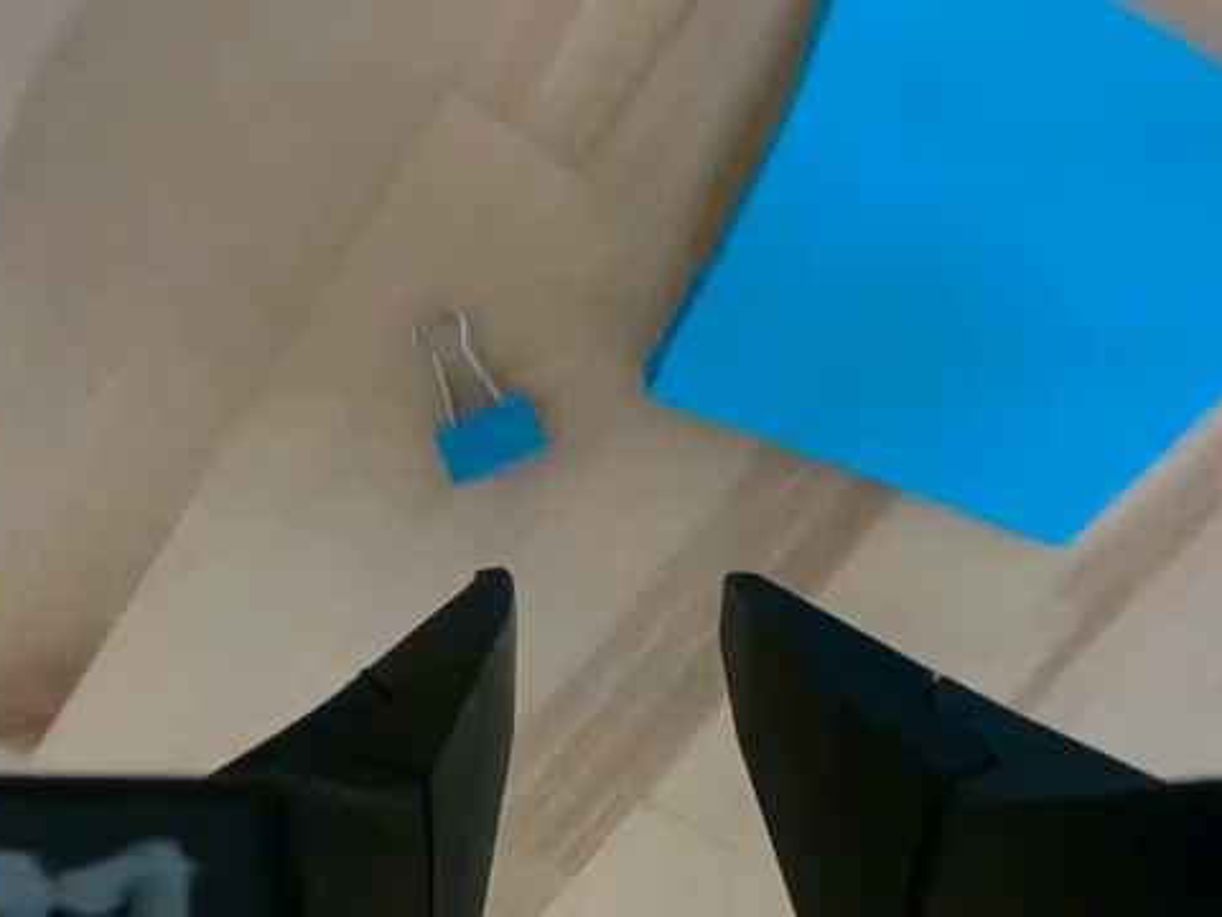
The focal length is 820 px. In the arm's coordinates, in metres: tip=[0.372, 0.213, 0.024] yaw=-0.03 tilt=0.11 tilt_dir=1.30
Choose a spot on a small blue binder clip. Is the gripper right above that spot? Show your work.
Small blue binder clip: pixel (482, 436)
Spot straight below the gripper: (598, 536)
Offset right in the picture: about -0.019 m
Offset up in the picture: about 0.017 m
Picture right, in the arm's axes = (cos(yaw), sin(yaw)) = (cos(-0.03), sin(-0.03)) = (1.000, -0.030)
Picture up, in the arm's axes = (-sin(yaw), cos(yaw)) = (0.030, 1.000)
Move = offset right * picture right + offset up * picture up = -0.019 * (1.000, -0.030) + 0.017 * (0.030, 1.000) = (-0.018, 0.018) m
Goal = tip + move = (0.372, 0.213) + (-0.018, 0.018) = (0.354, 0.231) m
Distance to move = sqrt((-0.018)^2 + 0.018^2) = 0.025 m
Lined up (within 0.02 m)? 0.025 >= 0.02, so no
